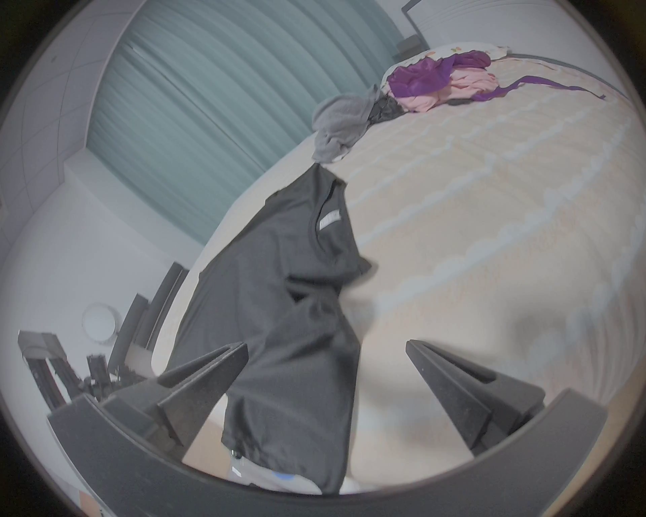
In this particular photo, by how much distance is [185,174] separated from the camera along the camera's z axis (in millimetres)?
1512

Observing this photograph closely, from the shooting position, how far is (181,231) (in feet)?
6.987

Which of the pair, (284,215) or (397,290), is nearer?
(397,290)

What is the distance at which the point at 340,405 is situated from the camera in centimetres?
9.4

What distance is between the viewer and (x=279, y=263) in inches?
9.85

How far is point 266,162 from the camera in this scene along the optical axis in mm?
1511

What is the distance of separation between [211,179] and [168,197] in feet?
2.576

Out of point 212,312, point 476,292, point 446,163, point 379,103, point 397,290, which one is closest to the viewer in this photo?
point 476,292

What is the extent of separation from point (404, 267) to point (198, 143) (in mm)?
2064

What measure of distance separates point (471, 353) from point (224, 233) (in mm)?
906

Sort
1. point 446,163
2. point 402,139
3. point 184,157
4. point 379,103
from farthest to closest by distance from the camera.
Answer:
point 184,157 > point 379,103 > point 402,139 > point 446,163

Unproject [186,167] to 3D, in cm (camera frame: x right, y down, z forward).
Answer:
(-148.2, -99.1, 145.6)

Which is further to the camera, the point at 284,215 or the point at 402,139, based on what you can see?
the point at 284,215

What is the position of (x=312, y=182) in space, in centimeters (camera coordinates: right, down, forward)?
(-1.9, -15.1, 32.8)

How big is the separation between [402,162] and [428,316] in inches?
8.32

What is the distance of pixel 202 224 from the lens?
2.089 meters

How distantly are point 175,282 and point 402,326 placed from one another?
105.57 inches

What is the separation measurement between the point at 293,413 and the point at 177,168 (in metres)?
2.363

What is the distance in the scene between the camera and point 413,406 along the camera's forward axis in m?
0.074

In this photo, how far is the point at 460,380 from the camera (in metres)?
0.046

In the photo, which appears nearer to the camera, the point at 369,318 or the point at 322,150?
the point at 369,318

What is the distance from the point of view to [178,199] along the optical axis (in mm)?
1746

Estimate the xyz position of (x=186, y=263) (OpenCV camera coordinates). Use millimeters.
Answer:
(-1922, 66, 2087)
